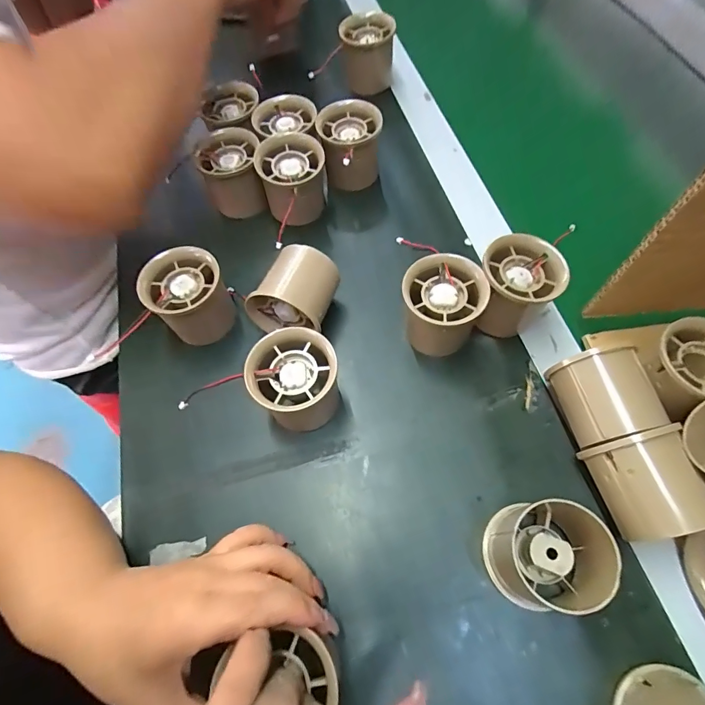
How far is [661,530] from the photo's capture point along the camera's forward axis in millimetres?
207

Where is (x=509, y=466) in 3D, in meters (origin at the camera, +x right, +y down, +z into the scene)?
(0.102, 0.075, 0.264)

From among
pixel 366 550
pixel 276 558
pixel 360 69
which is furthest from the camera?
pixel 360 69

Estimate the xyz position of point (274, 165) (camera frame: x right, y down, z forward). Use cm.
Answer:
(-6.4, -15.3, 34.0)

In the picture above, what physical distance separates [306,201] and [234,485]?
0.744 feet

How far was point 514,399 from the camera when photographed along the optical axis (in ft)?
0.931

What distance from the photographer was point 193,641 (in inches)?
6.78

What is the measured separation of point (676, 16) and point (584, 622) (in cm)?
203.7

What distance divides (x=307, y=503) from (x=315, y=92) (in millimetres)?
412

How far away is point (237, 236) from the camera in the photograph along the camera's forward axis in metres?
0.472

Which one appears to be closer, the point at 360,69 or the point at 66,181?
the point at 66,181

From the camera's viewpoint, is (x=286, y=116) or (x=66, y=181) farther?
(x=286, y=116)

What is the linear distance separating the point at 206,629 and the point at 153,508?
0.118 meters

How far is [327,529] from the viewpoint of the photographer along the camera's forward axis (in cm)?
25.2

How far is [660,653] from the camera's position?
0.697 feet

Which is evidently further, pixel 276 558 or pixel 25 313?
pixel 25 313

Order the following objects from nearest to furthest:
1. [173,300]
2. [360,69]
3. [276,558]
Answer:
1. [276,558]
2. [173,300]
3. [360,69]

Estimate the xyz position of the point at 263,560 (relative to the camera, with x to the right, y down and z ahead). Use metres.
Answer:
(-0.046, 0.108, 0.210)

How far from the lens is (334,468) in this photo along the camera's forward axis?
26.9 cm

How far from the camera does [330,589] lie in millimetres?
239

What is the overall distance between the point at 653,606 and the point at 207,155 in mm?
445

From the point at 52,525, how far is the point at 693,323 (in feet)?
1.292

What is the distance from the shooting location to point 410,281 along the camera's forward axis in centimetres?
27.8
